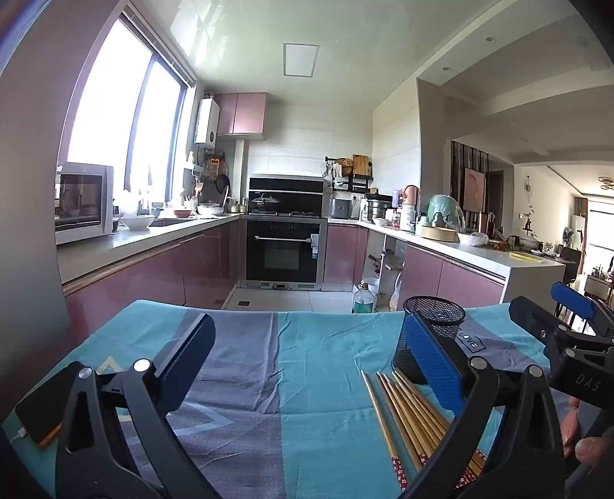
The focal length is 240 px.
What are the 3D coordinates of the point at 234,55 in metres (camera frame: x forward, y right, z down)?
(1.445, -0.639, -1.642)

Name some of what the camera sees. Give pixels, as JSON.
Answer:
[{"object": "window", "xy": [115, 115]}]

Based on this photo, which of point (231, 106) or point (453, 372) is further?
point (231, 106)

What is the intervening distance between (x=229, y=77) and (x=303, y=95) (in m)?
0.870

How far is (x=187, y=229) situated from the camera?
0.996 meters

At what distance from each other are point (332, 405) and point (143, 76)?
2.013 metres

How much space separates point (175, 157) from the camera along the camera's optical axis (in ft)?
6.055

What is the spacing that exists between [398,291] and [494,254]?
85.9cm

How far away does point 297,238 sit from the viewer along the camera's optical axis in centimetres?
227.9

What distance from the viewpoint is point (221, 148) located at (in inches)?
97.21

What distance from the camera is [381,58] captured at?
139.9cm

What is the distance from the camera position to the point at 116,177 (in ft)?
3.575

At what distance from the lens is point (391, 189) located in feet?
7.181

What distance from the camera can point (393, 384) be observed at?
0.229m

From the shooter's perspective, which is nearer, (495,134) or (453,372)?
(453,372)

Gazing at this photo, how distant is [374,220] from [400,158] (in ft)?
2.191

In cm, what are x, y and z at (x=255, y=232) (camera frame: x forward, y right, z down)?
(223.1, -51.0, -14.5)

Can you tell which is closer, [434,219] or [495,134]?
[434,219]
